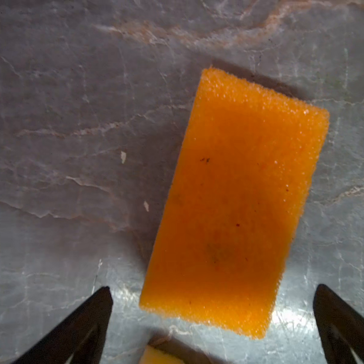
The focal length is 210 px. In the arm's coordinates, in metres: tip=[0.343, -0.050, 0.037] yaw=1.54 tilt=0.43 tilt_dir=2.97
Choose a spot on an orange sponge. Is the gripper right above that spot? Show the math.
Orange sponge: at (235, 202)
Going straight down, the gripper lands at: (209, 287)
Offset right in the image ≈ 0.013 m
Offset up in the image ≈ 0.041 m
Image right, in the arm's axes = (cos(yaw), sin(yaw)) = (cos(1.54), sin(1.54)) = (0.031, 1.000)
Image up, in the arm's axes = (-sin(yaw), cos(yaw)) = (-1.000, 0.031)
Move = offset right × image right + offset up × image up = 0.013 × (0.031, 1.000) + 0.041 × (-1.000, 0.031) = (-0.041, 0.014) m
Goal = tip + move = (0.343, -0.050) + (-0.041, 0.014) = (0.302, -0.036) m
Length of the move = √((-0.041)² + 0.014²) = 0.043 m
Lined up (within 0.02 m)? 0.043 ≥ 0.02, so no
